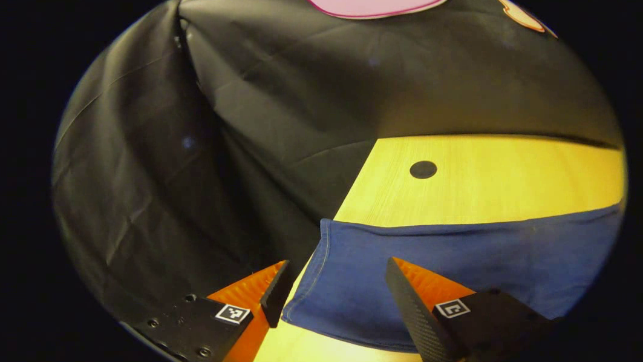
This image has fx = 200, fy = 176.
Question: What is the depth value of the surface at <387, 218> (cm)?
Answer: 20.5 cm.

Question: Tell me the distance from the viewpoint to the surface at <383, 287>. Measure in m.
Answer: 0.145 m.

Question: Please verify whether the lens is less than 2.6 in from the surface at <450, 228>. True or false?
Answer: False.

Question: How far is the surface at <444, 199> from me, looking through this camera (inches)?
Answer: 7.4 in.

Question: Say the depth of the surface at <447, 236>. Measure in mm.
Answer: 153 mm.

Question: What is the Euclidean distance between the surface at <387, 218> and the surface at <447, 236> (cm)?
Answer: 7.2 cm.

